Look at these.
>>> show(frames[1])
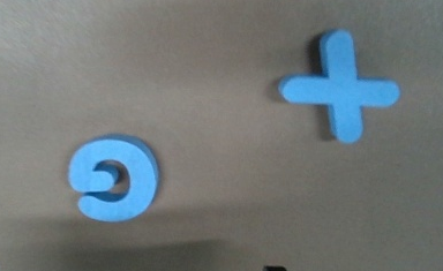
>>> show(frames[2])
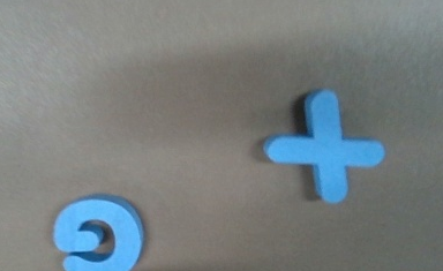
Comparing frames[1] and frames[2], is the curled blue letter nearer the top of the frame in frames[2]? no
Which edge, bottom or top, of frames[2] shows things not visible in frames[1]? top
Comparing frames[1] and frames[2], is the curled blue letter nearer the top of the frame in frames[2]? no
